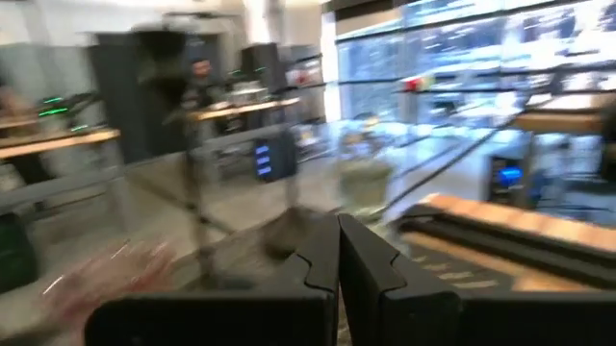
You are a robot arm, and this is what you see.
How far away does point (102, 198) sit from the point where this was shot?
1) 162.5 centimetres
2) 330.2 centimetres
2

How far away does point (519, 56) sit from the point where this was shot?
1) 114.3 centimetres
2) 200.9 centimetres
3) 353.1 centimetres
3

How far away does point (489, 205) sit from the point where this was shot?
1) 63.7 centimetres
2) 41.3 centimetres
1

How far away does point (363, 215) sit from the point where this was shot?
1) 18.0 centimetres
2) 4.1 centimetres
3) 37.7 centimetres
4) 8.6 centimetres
1

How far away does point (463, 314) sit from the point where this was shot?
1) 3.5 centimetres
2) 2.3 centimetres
1

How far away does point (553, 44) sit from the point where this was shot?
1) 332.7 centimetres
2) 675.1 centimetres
1

